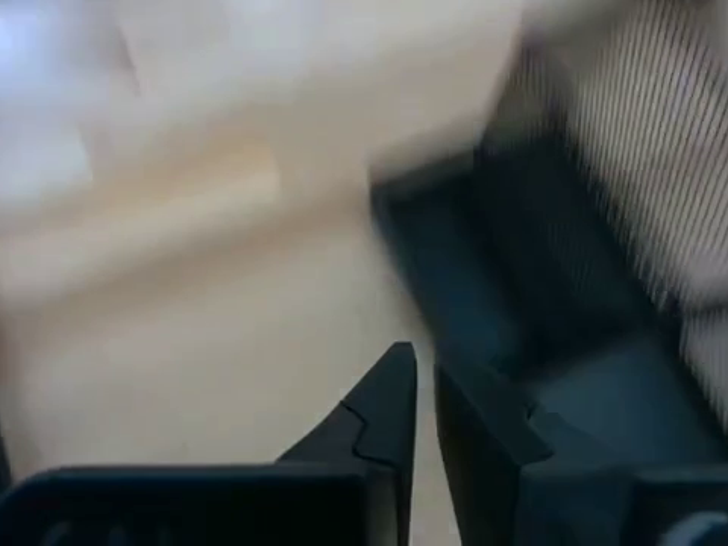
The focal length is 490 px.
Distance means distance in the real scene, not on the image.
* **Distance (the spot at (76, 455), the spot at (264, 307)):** 10.2 cm
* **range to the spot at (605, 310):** 22.3 cm
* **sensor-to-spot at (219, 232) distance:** 23.6 cm
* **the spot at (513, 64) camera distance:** 25.5 cm
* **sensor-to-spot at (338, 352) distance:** 22.3 cm
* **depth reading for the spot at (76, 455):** 21.5 cm
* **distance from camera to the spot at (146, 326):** 22.6 cm
